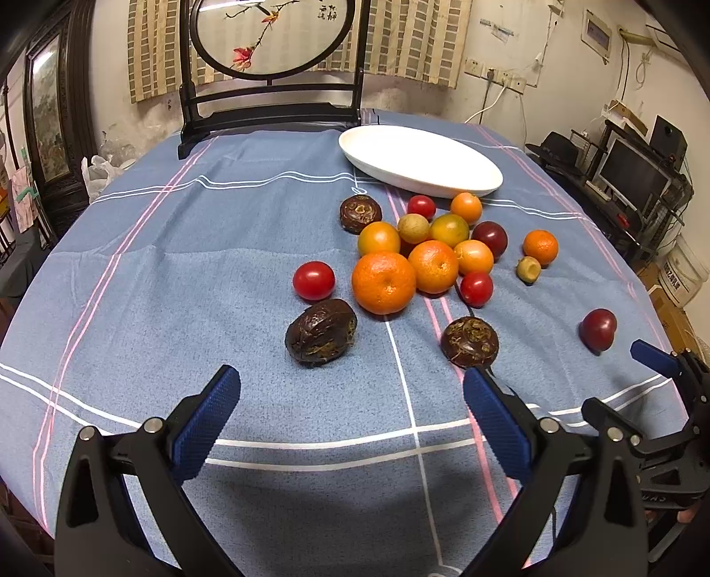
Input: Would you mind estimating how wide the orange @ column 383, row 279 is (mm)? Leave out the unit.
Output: 44
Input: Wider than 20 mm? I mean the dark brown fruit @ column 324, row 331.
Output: Yes
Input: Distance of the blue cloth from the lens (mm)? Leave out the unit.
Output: 128
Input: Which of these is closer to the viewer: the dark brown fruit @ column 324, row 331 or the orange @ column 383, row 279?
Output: dark brown fruit
